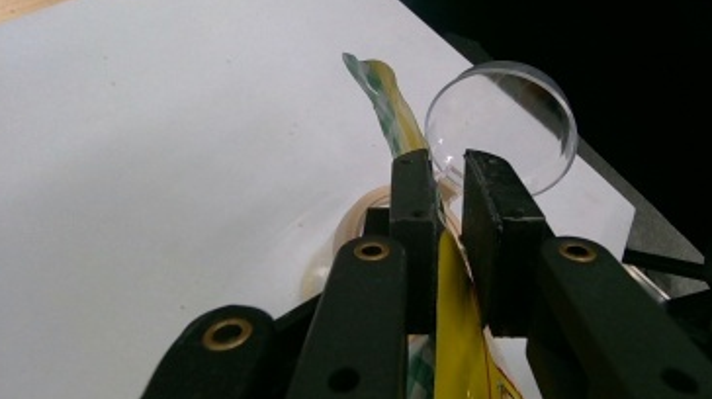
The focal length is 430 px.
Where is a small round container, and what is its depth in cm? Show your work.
Pixel: (497, 112)
Endpoints: (425, 122), (575, 130)
Apparent size = sqrt((575 - 425)**2 + (130 - 122)**2) = 150 px
Physical size ~ 7.6 cm
Distance from the camera = focal length * physical size / apparent size = 430 * 7.6 / 150 = 21.8 cm
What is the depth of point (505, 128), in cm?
22.5
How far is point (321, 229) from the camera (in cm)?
31.6
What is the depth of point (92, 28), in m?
0.313
